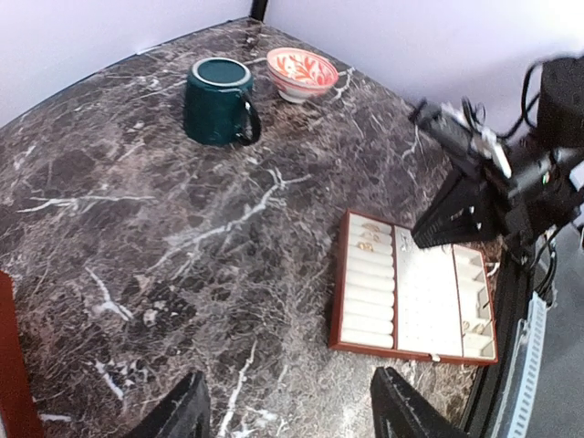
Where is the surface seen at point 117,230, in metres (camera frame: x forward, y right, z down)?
(0.292, -0.172, 0.010)

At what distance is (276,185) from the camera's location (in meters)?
0.375

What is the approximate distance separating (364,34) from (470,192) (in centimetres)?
55.9

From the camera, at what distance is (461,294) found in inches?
12.81

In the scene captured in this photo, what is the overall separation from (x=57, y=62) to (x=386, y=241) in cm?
55.2

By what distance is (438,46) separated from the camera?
538 millimetres

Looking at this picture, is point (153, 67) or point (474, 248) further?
point (153, 67)

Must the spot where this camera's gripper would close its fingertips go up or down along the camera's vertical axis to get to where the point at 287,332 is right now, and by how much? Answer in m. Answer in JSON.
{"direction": "down", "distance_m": 0.051}

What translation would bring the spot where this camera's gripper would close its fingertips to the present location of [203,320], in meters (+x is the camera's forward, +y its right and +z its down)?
(0.175, -0.075, 0.037)

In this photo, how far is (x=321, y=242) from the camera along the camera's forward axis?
346 mm

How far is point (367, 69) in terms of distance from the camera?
2.209 ft

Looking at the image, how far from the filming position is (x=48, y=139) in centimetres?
32.8

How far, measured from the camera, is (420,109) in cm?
22.2

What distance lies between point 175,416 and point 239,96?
0.335 metres

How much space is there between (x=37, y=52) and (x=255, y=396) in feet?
1.768

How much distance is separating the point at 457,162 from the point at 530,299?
0.328m

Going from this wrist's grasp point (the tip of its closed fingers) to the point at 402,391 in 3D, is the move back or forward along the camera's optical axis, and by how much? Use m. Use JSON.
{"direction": "back", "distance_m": 0.020}

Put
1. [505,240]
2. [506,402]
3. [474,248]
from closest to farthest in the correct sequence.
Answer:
[506,402] → [474,248] → [505,240]

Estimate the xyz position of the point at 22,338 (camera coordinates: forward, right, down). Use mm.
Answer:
(205, -243, 109)

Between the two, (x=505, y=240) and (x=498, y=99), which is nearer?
(x=505, y=240)

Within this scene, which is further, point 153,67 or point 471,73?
point 471,73

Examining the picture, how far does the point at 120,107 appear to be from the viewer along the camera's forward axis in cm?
38.9

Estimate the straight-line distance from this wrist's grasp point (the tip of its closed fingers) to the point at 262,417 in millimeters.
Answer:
181

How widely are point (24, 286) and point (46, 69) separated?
0.348 meters

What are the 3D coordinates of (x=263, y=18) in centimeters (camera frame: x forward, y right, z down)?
(72.1, -5.6, -54.1)

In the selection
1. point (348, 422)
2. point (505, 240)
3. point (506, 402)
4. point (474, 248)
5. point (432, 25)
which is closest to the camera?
point (348, 422)

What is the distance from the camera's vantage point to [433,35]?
52.7 cm
